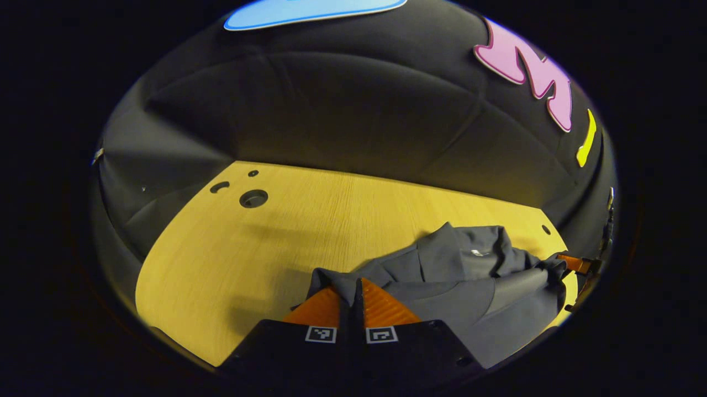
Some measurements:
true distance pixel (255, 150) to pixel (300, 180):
5.4 inches
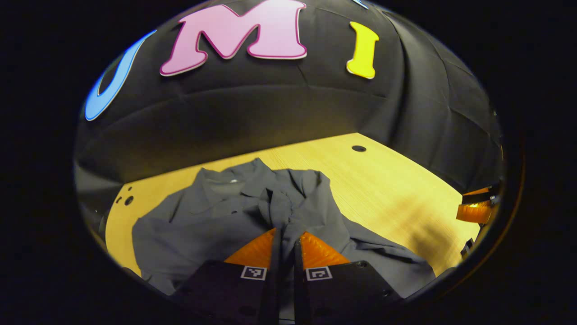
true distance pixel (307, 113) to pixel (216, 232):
16.3 inches
